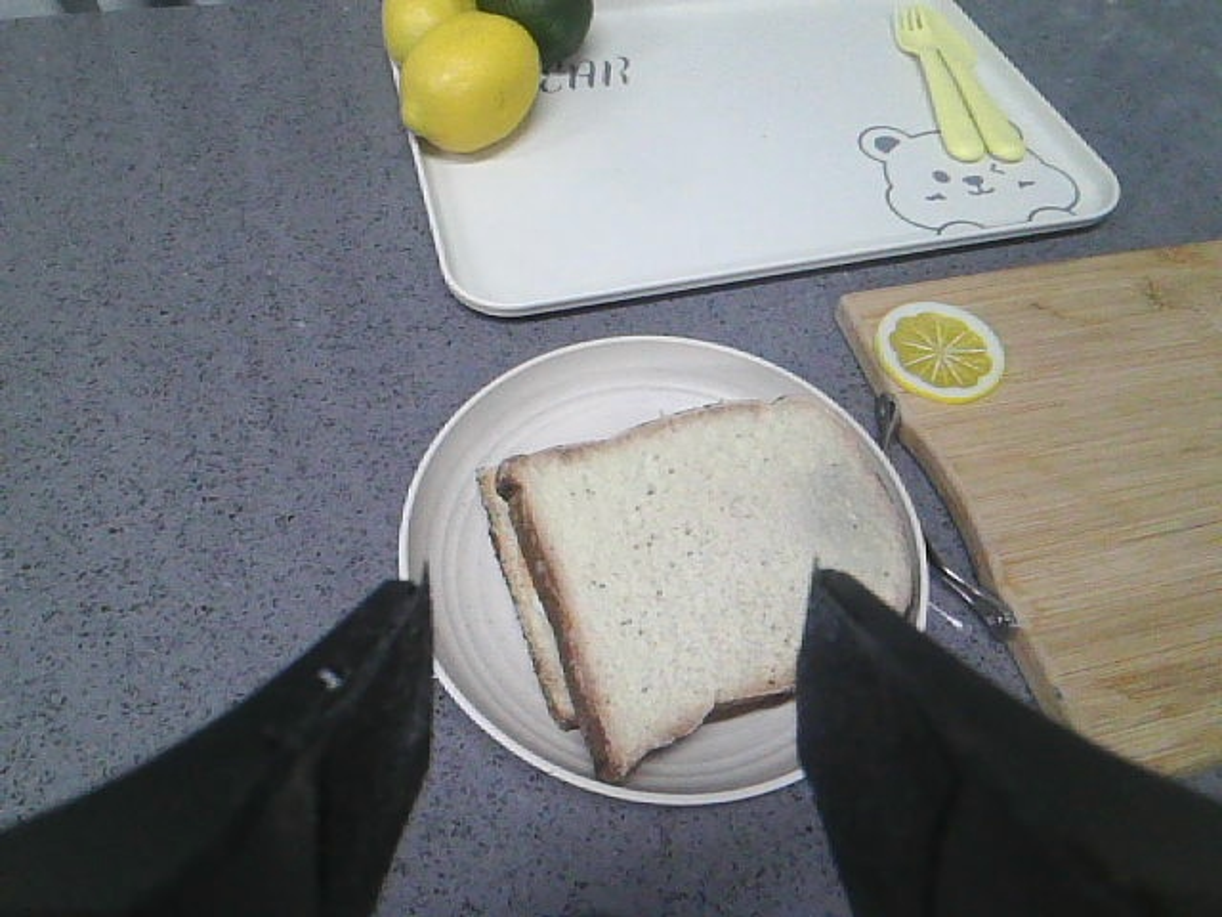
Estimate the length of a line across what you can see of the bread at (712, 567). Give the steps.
Physical span ≈ 10.5 cm
Edge pixels: (644, 424), (775, 698)
Apparent span = √((775 - 644)² + (698 - 424)²) = 304 px
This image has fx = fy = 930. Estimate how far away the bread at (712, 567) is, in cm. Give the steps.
Depth = focal length × physical span / apparent span = 930 × 10.5 / 304 = 32.1 cm
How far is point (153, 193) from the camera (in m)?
0.49
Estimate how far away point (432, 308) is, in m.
0.45
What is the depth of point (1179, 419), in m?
0.42
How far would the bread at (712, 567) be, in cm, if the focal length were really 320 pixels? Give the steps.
Depth = focal length × physical span / apparent span = 320 × 10.5 / 304 = 11.1 cm
